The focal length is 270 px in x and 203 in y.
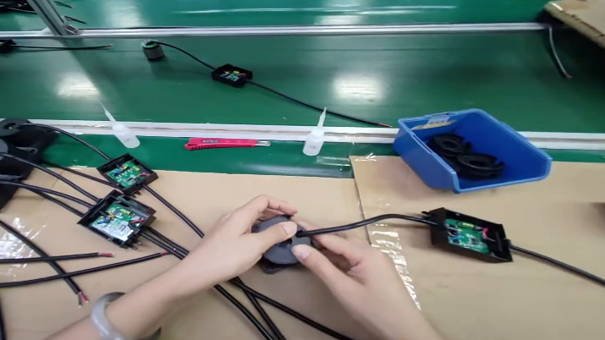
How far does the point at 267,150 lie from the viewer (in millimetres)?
411

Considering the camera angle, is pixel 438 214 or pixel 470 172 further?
pixel 470 172

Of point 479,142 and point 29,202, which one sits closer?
point 29,202

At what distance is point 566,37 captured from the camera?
2.257 ft

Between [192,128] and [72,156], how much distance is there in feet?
0.657

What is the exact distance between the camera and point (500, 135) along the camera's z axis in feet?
1.357

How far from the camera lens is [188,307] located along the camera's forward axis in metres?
0.264

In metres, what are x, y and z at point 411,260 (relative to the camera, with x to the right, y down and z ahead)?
(0.110, 0.128, 0.344)

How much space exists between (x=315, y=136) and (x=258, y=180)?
11.2 centimetres

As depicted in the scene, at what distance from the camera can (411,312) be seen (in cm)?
23.7

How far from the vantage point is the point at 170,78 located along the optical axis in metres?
0.545

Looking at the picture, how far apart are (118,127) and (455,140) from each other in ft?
1.593

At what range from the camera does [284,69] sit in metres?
1.187

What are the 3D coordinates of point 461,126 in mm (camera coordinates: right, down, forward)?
(219, -87, 458)

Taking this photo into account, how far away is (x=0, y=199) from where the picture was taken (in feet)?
0.910

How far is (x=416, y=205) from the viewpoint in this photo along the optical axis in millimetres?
390

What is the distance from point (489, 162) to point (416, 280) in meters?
0.225

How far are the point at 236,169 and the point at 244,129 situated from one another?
0.093 m

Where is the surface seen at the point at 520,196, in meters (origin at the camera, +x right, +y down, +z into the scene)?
(0.261, 0.040, 0.427)

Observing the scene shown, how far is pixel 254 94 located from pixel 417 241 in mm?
406

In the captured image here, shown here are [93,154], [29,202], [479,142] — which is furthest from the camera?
[479,142]

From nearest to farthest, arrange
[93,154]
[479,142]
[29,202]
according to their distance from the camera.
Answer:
[29,202]
[93,154]
[479,142]
